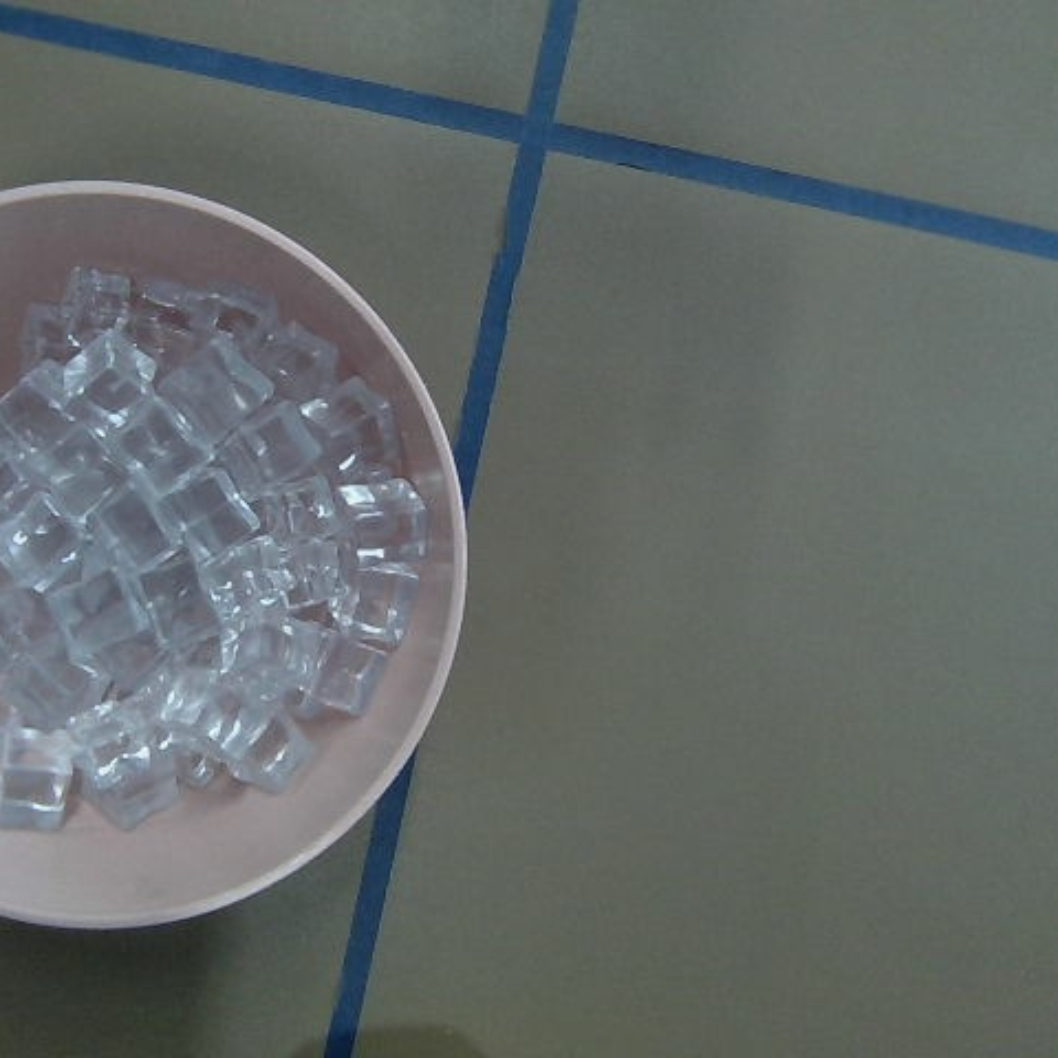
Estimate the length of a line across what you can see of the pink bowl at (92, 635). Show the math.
Physical size ~ 19.9 cm
Edge pixels: (92, 184), (92, 926)
Size in pixels = 926 - 184 = 742 px
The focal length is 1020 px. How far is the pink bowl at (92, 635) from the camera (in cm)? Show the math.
Distance from the camera = focal length * physical size / size in pixels = 1020 * 19.9 / 742 = 27.4 cm
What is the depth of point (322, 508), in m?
0.316
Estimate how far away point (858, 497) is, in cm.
37.1
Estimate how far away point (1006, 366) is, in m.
0.369
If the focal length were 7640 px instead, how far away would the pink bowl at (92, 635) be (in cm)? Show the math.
Distance from the camera = focal length * physical size / size in pixels = 7640 * 19.9 / 742 = 204.9 cm
